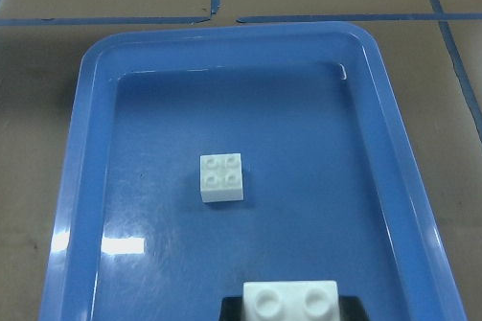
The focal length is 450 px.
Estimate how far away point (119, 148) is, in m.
0.381
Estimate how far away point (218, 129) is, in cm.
39.1
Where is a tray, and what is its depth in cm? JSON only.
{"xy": [295, 97], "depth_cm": 41.2}
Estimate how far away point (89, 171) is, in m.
0.350
